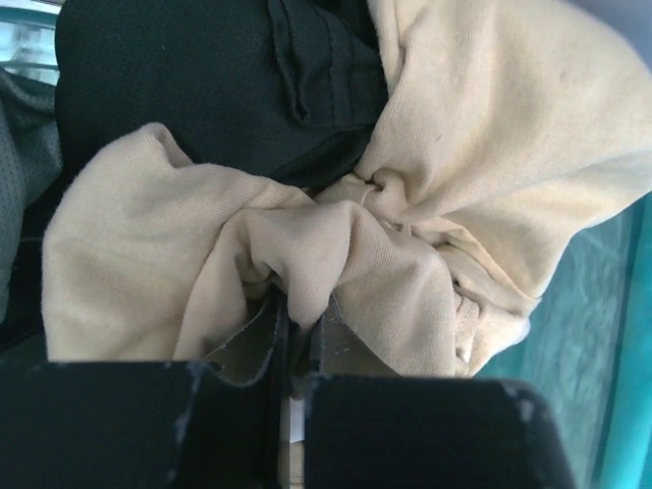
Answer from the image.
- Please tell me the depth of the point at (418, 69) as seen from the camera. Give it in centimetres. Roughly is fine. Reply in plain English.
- The range from the camera to the point at (418, 69) is 12 cm.
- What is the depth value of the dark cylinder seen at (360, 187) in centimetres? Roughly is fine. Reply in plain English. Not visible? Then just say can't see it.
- can't see it
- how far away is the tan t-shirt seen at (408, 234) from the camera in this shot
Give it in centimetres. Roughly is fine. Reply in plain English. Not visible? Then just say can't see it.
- The distance between the lens and the tan t-shirt seen at (408, 234) is 15 cm.
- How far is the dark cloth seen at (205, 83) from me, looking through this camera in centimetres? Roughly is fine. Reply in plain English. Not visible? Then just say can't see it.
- Measured from the camera, the dark cloth seen at (205, 83) is 11 cm away.
